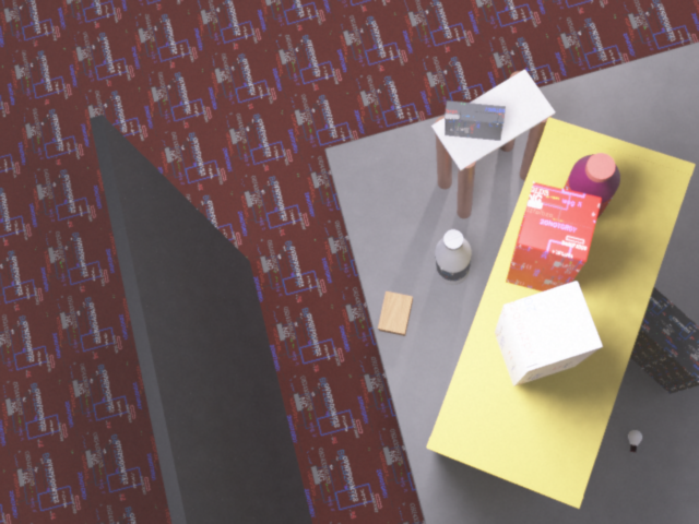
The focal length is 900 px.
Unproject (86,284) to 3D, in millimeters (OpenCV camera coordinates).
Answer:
(-707, 60, 2413)

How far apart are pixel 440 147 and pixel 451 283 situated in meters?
0.277

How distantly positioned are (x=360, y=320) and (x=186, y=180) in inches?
24.34

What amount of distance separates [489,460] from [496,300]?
0.630ft

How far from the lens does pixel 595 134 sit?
1134 mm

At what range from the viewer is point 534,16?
2.437 m

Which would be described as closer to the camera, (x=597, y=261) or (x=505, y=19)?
(x=597, y=261)

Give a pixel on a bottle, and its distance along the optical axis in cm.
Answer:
(594, 178), 98.6 cm

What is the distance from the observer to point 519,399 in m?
1.075

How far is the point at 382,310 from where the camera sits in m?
1.597

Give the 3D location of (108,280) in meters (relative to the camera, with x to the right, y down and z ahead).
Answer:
(-0.647, 0.048, 2.409)

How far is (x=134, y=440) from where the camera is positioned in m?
2.308

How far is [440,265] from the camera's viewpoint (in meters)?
1.506

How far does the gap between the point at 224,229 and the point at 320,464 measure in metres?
0.668

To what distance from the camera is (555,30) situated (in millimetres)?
2422

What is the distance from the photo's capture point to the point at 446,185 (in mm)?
1642

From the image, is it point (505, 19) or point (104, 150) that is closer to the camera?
point (104, 150)

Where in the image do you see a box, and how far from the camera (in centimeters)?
(546, 333), 88.9 centimeters
